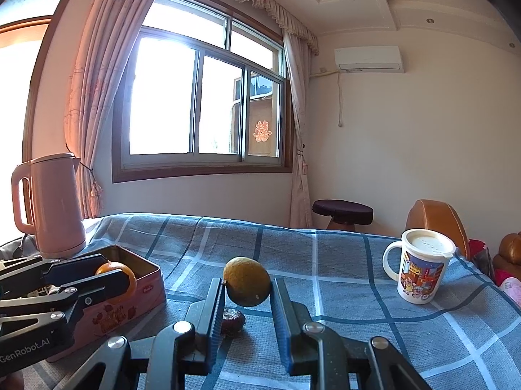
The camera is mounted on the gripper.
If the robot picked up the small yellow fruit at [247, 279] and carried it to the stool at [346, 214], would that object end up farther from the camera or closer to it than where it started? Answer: farther
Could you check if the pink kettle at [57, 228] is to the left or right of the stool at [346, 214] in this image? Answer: left
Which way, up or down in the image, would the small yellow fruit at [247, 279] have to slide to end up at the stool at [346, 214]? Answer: up
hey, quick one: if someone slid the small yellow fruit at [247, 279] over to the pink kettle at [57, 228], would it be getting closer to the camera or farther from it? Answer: farther
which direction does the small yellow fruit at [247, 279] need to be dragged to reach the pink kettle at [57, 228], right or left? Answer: left
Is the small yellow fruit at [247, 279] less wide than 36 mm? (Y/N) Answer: Y
